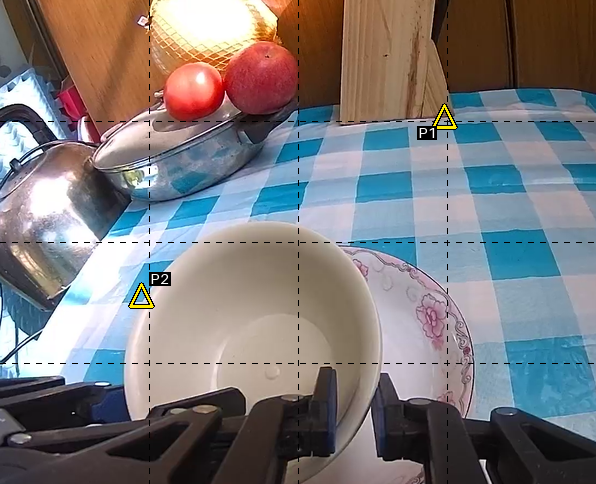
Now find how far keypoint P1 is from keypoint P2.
434 mm
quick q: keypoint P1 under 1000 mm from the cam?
yes
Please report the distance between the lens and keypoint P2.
376 mm
